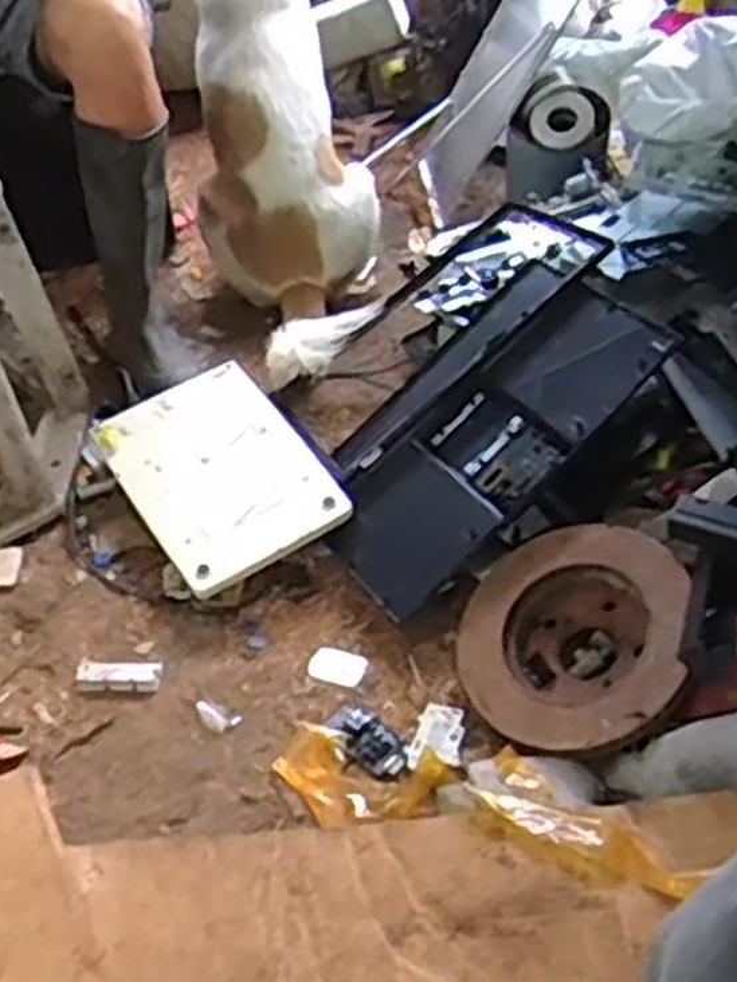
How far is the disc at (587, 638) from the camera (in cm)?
107.5
